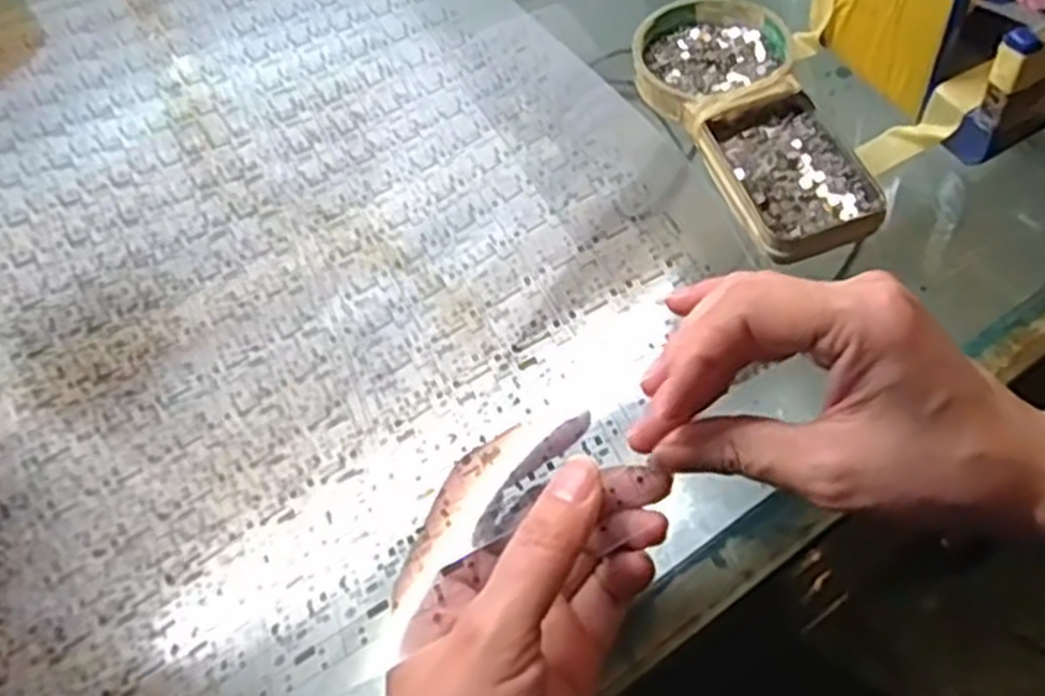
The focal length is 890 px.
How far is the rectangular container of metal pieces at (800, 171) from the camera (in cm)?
42.6
